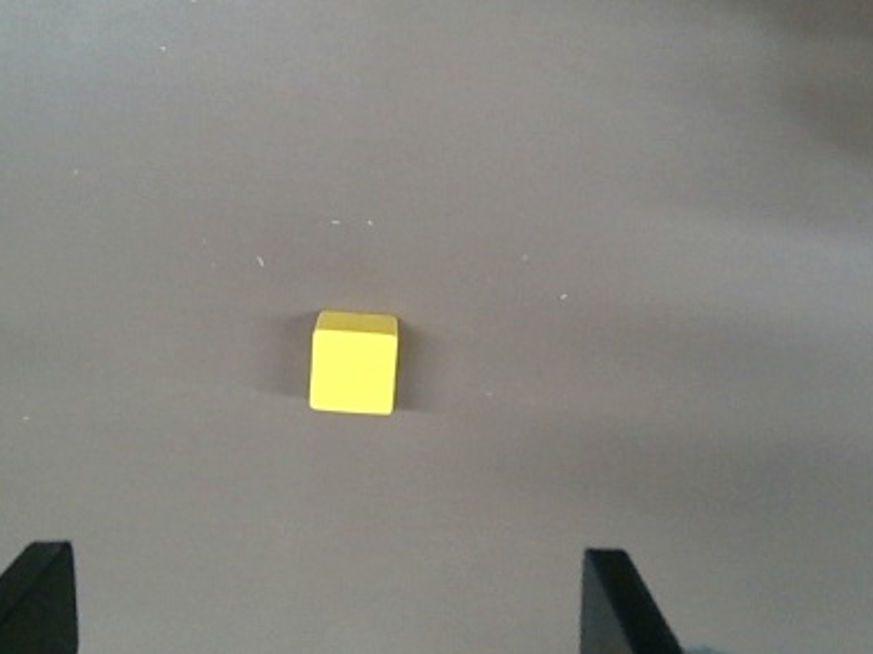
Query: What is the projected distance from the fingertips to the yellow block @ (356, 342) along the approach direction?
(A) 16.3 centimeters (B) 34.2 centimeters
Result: (B) 34.2 centimeters
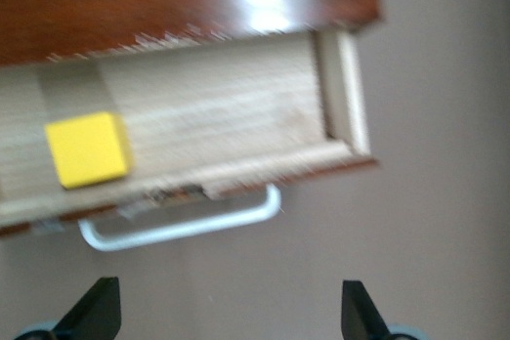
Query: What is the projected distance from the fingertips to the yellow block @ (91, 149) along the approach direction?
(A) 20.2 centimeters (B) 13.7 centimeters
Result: (B) 13.7 centimeters
